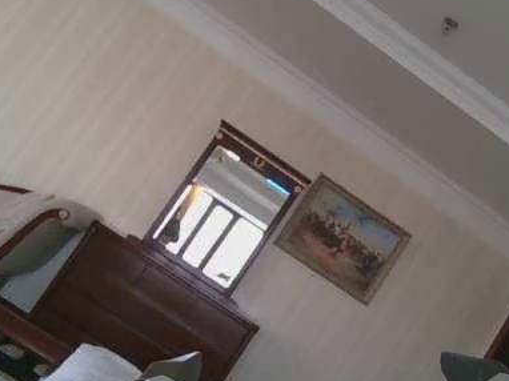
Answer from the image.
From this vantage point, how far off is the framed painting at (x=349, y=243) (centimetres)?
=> 376.4 centimetres.
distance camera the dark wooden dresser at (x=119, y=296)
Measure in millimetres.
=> 3077 millimetres.
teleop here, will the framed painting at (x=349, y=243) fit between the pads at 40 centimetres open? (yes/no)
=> No.
